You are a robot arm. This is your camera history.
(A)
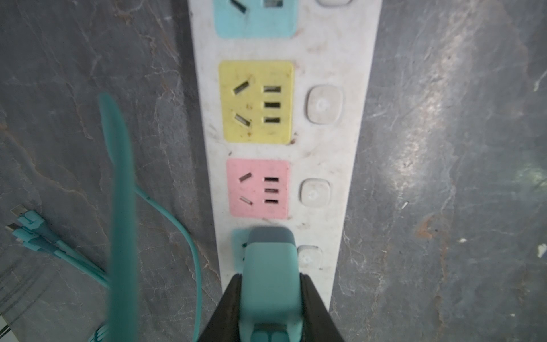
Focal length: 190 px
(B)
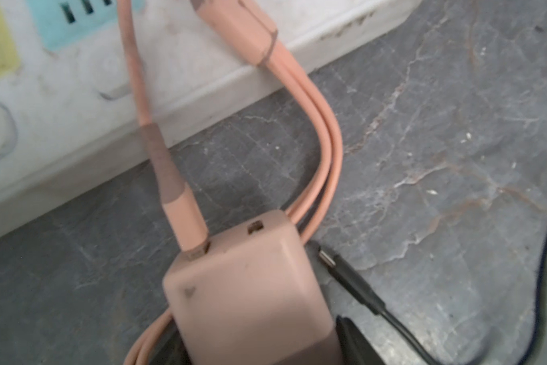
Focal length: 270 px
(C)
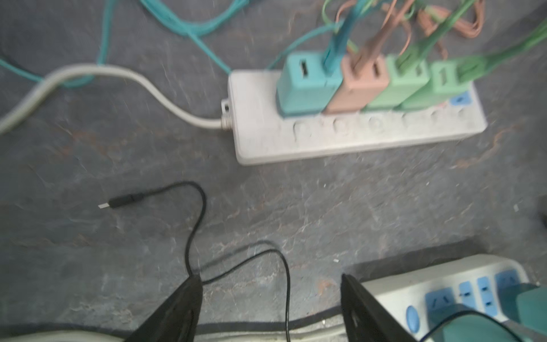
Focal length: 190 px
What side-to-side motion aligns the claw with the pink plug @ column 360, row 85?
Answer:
68 mm to the right
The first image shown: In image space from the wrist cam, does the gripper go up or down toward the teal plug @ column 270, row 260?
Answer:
up
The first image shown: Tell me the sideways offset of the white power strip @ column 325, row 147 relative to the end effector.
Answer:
26 mm to the right
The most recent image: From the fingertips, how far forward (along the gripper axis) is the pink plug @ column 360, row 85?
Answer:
~95 mm
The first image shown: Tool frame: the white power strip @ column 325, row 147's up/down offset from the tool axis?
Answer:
56 mm up
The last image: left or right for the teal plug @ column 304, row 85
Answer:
right
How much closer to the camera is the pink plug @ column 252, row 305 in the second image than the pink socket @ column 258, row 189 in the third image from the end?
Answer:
31 mm
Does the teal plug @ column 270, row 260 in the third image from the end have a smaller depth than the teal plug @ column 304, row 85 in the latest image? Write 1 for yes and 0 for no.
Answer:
1
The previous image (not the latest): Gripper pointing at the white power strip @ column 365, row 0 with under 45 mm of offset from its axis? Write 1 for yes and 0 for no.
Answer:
0
